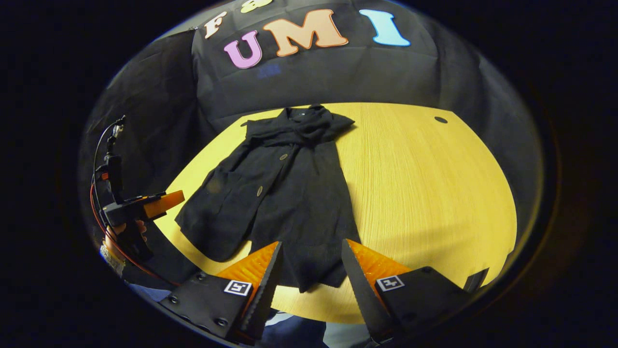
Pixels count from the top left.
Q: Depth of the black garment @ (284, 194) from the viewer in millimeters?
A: 268 millimeters
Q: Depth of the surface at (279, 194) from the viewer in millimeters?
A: 269 millimeters
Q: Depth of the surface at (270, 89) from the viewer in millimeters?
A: 693 millimeters
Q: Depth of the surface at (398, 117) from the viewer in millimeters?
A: 419 millimeters
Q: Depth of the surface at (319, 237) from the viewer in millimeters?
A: 201 millimeters
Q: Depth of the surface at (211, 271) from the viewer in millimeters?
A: 193 millimeters
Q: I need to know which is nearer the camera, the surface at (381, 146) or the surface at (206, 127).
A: The surface at (381, 146)
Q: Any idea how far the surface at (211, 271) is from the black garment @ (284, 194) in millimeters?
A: 202 millimeters
